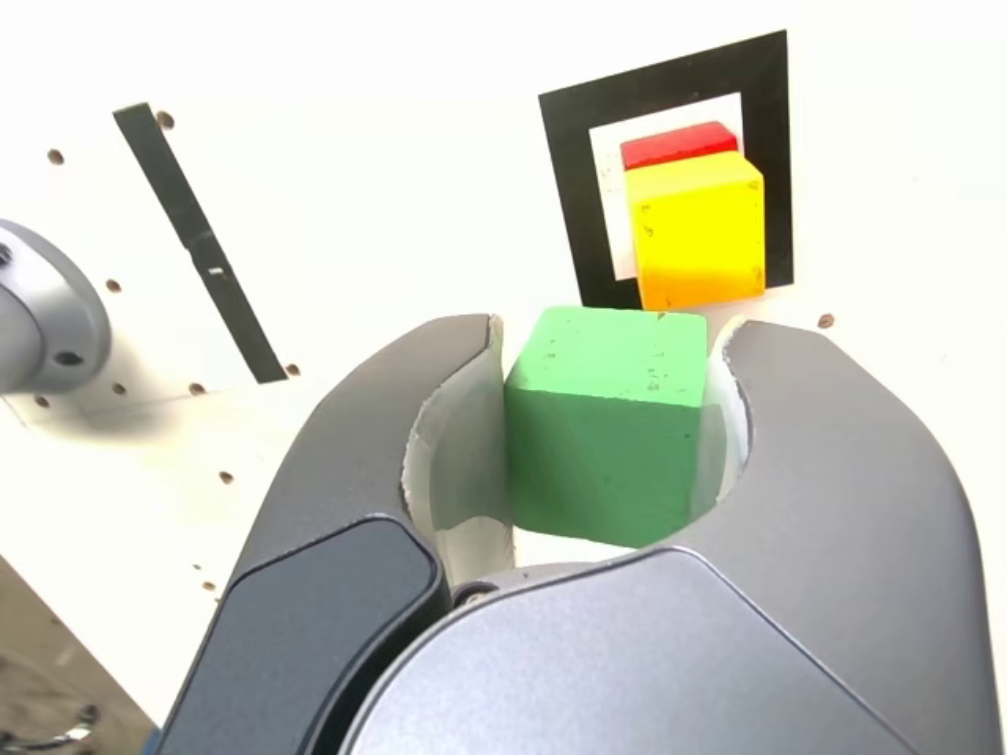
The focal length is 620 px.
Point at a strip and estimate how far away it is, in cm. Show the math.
Pixel: (197, 239)
Endpoints: (130, 107), (268, 381)
Apparent size = sqrt((268 - 130)^2 + (381 - 107)^2) = 307 px
Physical size ≈ 14.8 cm
Depth = focal length * physical size / apparent size = 620 * 14.8 / 307 = 29.9 cm
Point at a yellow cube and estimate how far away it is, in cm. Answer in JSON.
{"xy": [696, 232], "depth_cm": 19.6}
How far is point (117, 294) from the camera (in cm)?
33.1
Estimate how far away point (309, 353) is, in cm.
33.6
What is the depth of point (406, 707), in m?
0.053
